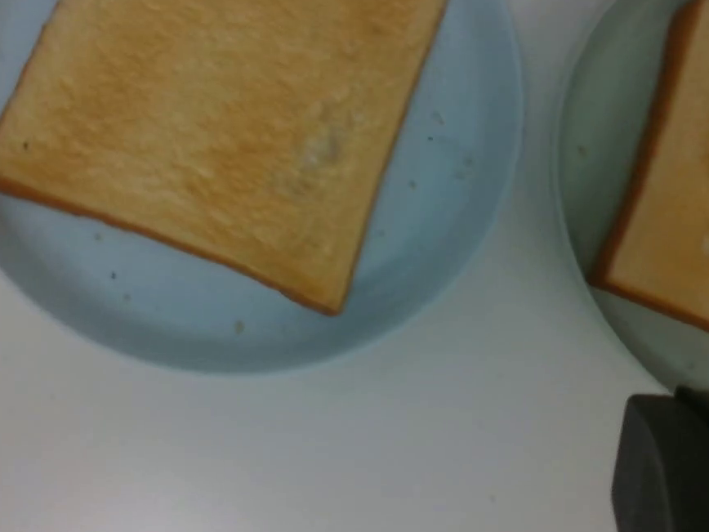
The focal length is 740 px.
[request] distance camera the surface at <499, 371>
(in mm) Answer in JSON.
[reply] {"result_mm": 255}
[request] What's the distance to the surface at <232, 298> from the camera position? (in mm) Answer in JSON.
[reply] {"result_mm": 244}
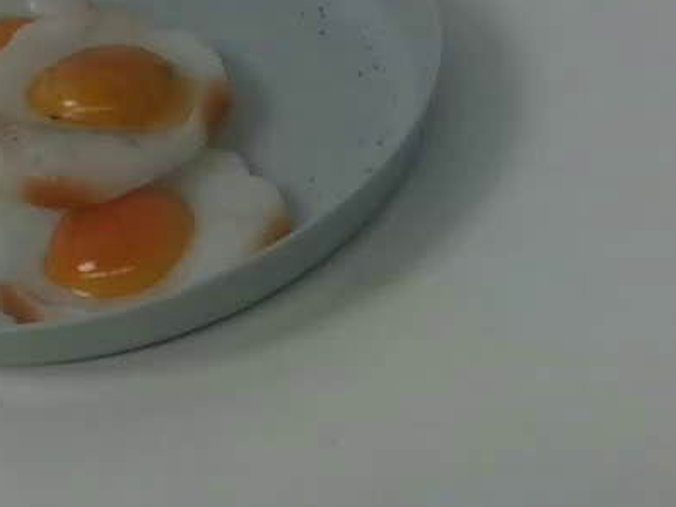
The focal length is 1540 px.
[request] distance camera the surface at <297, 470>
(in mm) Answer in JSON.
[reply] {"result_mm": 319}
[request] What's the distance to the surface at <256, 468> from the camera position? (in mm) Answer in JSON.
[reply] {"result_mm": 322}
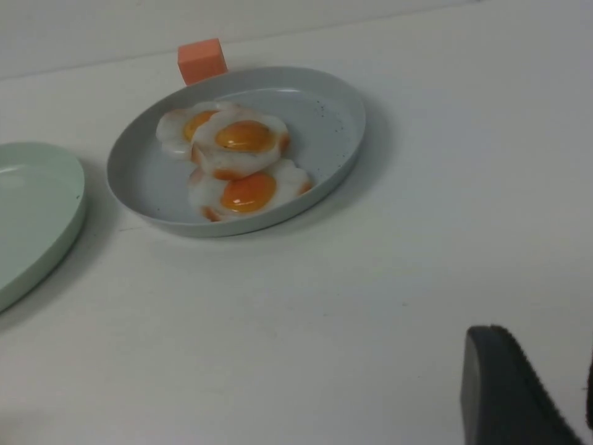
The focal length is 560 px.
[request] distance camera the surface at <327, 33>
(in mm) Answer in JSON.
[reply] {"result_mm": 540}
[request] What's the distance to the surface at <113, 312> from the camera position? (in mm) Answer in JSON.
[reply] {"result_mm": 331}
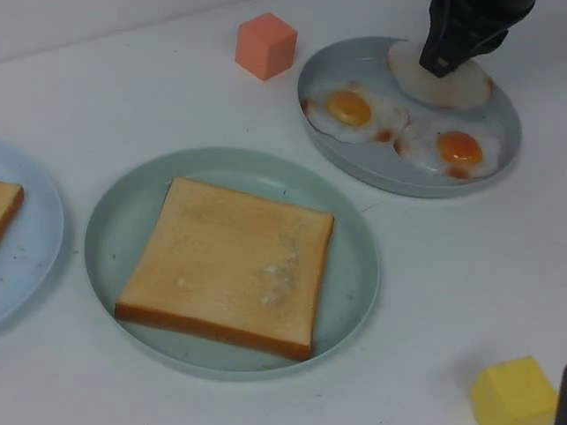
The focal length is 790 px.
[request] distance camera the surface at <490, 245>
(in mm) Answer in JSON.
[reply] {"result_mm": 572}
[request] What's the distance to the surface at <220, 374> from the camera position? (in mm) Answer in JSON.
[reply] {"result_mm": 446}
